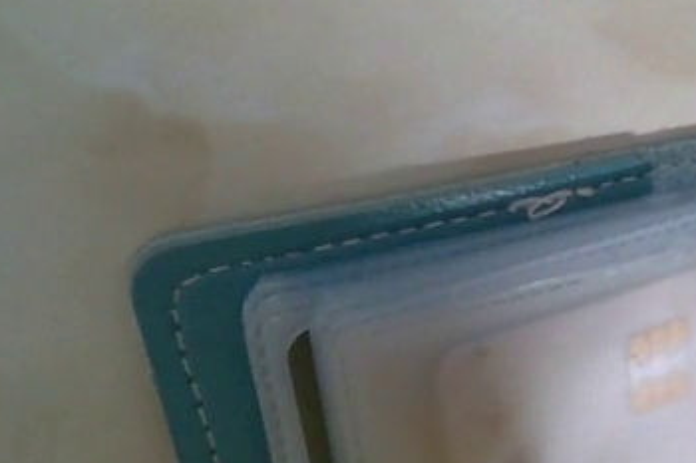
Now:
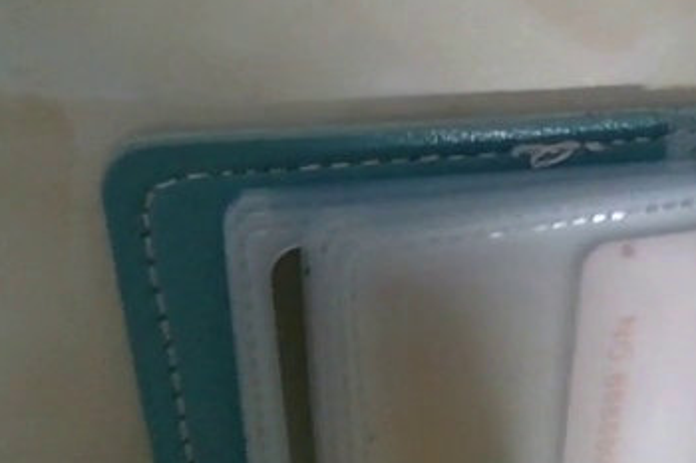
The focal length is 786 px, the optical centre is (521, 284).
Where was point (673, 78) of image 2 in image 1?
out of view
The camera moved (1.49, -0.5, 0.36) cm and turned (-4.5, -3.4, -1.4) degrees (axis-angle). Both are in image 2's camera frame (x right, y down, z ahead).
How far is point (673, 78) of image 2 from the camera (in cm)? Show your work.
In image 1: out of view, so can't triangulate
Depth by eye ≈ 9.0 cm
